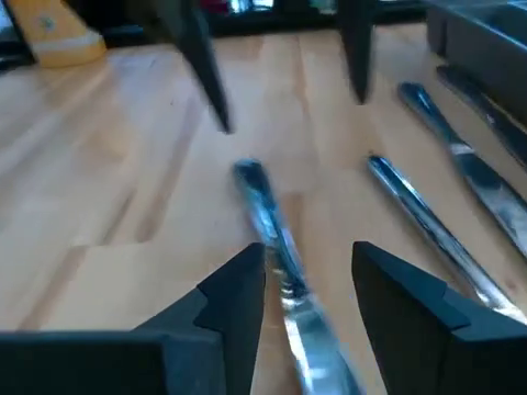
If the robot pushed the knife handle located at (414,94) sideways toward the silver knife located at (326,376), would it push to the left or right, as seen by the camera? left
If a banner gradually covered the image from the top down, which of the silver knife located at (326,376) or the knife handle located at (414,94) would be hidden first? the knife handle
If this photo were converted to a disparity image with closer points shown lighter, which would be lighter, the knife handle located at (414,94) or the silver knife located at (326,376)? the silver knife
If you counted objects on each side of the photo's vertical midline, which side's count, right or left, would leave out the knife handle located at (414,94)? left
